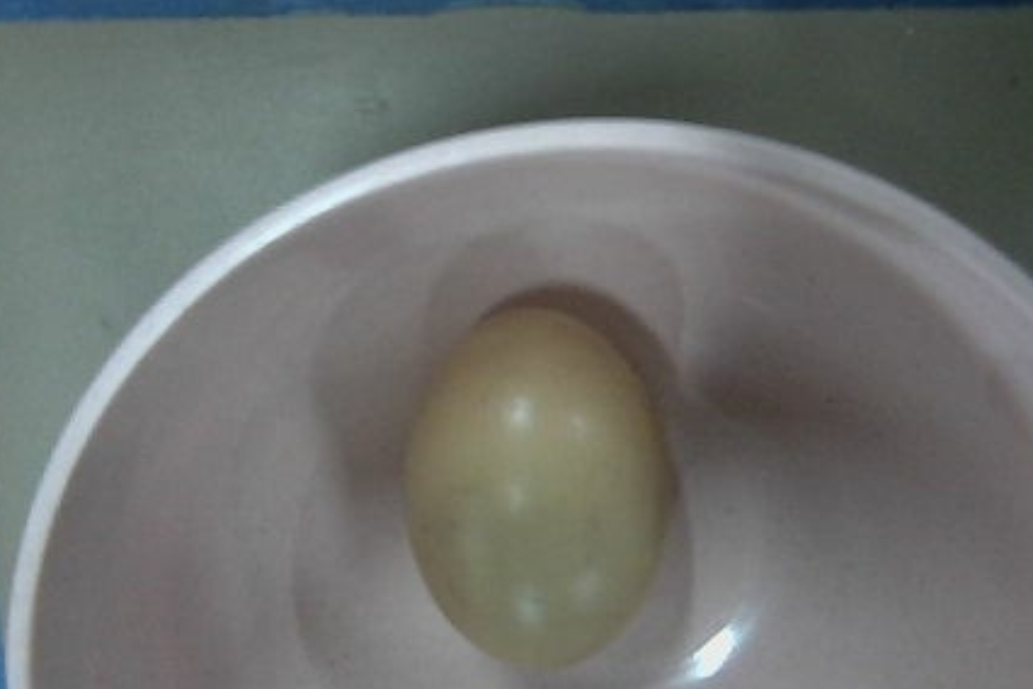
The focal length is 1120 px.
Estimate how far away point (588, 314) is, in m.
0.188
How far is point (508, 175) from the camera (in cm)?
14.6
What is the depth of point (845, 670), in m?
0.190
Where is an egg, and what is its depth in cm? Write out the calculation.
Location: (539, 488)
Edge pixels: (499, 656), (574, 318)
Size in the image = √((574 − 499)² + (656 − 318)²) = 346 px
Real size ≈ 5.4 cm
Distance = focal length × real size / size in the image = 1120 × 5.4 / 346 = 17.5 cm
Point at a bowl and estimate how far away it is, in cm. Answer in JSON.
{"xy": [932, 537], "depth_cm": 17.7}
